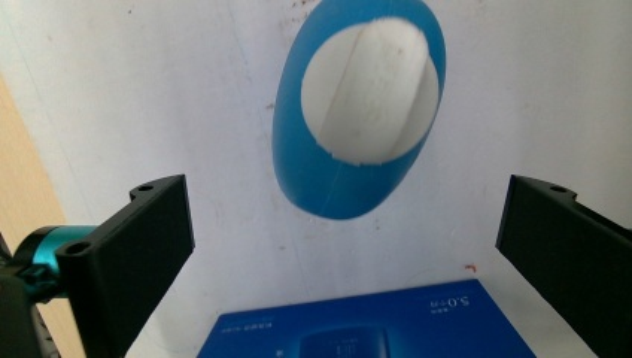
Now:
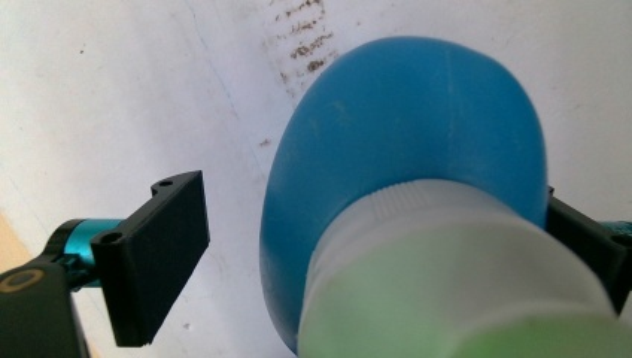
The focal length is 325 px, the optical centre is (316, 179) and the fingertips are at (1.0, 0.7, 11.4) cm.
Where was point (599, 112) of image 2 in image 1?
[543, 112]
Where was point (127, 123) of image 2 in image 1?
[157, 76]
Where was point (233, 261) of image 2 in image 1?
[229, 209]
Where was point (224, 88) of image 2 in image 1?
[243, 56]
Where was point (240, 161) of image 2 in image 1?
[247, 120]
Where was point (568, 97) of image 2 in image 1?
[520, 97]
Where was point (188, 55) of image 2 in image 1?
[217, 25]
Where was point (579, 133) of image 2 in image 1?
[526, 128]
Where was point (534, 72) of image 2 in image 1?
[493, 73]
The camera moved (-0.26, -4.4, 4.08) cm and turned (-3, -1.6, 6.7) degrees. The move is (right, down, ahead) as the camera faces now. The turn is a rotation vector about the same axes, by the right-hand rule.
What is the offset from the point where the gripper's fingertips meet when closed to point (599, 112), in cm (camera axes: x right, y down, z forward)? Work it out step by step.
Same point in image 1: (543, 112)
Lens distortion: small
Without the rotation = (543, 112) rotated by (3, 1.6, -6.7) degrees = (549, 65)
Shift in x = 549 - 599 = -50 px
Pixels from centre = 549 - 316 = 233 px
Depth = (focal length * move right - pixels from centre * move ahead) / shift = (325 * (-0.26) - 233 * 4.08) / (-50) = (-84.5 - 950.64) / (-50) = -1035.14 / (-50) = 20.7 cm
Right of the camera: about 18.3 cm
Down from the camera: about -4.3 cm
Offset = (right, down, depth) - fingertips = (18.3, -4.3, 20.7) - (1.0, 0.7, 11.4) = (17.3, -5.0, 9.3) cm
Would the fingertips close on that exact spot? no
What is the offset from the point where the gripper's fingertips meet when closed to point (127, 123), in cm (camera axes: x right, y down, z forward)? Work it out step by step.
Same point in image 1: (157, 76)
Lens distortion: small
Without the rotation = (157, 76) rotated by (3, 1.6, -6.7) degrees = (154, 77)
Shift in y = 77 - 123 = -46 px
Pixels from centre = 77 - 179 = -102 px
Depth = (focal length * move down - pixels from centre * move ahead) / shift = (325 * (-4.4) - (-102) * 4.08) / (-46) = (-1430 - (-416.16)) / (-46) = -1013.84 / (-46) = 22.0 cm
Right of the camera = (x - centre x) * depth / focal length = (127 - 316) * 22.0 / 325 = -12.8 cm
Down from the camera = (y - centre y) * depth / focal length = (123 - 179) * 22.0 / 325 = -3.8 cm
Offset = (right, down, depth) - fingertips = (-12.8, -3.8, 22.0) - (1.0, 0.7, 11.4) = (-13.8, -4.5, 10.6) cm
Would the fingertips close on that exact spot? no
